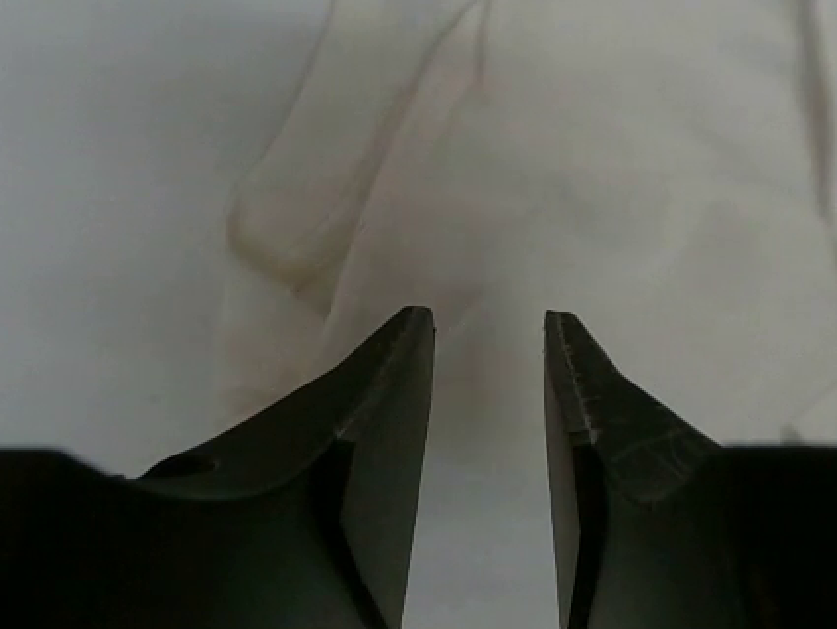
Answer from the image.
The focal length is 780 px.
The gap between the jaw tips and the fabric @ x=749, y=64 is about 8.8 cm.
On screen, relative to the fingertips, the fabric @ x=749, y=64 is higher.
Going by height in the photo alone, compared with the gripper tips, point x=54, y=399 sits lower.
